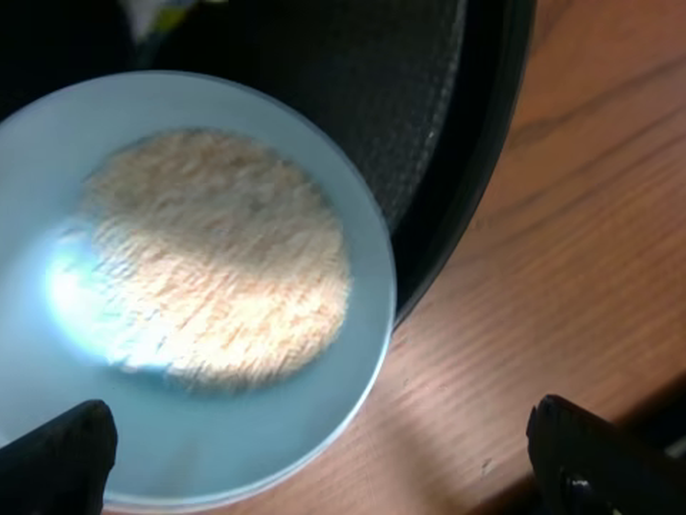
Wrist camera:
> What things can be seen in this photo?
A pale bowl holding a beige, grainy-looking food, a black pan or tray, a wooden surface and dark gripper fingertips are in view.
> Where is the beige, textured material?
It is in the pale, round bowl.
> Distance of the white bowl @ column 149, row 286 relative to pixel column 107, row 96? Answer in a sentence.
The distance is about 65 millimeters.
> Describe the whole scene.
A wrist or gripper camera looks down at a wooden surface, with dark fingertips at the lower edges. A pale bluish bowl on the left holds a round patch of something beige with a bright glare on it. A black, round-edged pan or tray sits behind it, and the picture is somewhat blurry.
